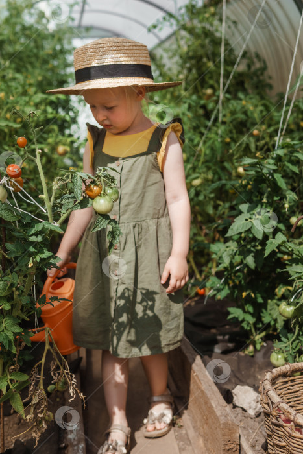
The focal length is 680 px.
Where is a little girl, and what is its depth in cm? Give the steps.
Pixel: (145, 245)
Edges: (119, 37), (128, 449)
Span in the image = sqrt((128 - 119)^2 + (449 - 37)^2) = 412 px
Actual span: about 93.8 cm
Distance from the camera = focal length * actual span / span in the image = 680 * 93.8 / 412 = 154.8 cm
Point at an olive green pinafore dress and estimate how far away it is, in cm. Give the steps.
Pixel: (131, 265)
Edges: (125, 357), (156, 127)
Span in the image = sqrt((156 - 125)^2 + (357 - 127)^2) = 232 px
Actual span: about 52.8 cm
Distance from the camera = focal length * actual span / span in the image = 680 * 52.8 / 232 = 154.8 cm
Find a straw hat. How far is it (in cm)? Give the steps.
Pixel: (113, 66)
Edges: (47, 92), (180, 82)
Span in the image = sqrt((180 - 47)^2 + (92 - 82)^2) = 133 px
Actual span: about 28.7 cm
Distance from the camera = focal length * actual span / span in the image = 680 * 28.7 / 133 = 146.7 cm
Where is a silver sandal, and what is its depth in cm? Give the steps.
Pixel: (159, 417)
Edges: (152, 438), (166, 394)
Span in the image = sqrt((166 - 152)^2 + (438 - 394)^2) = 46 px
Actual span: about 10.8 cm
Distance from the camera = focal length * actual span / span in the image = 680 * 10.8 / 46 = 159.7 cm
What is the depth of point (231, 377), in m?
1.702
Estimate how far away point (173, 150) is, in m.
1.546
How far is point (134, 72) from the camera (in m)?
1.463
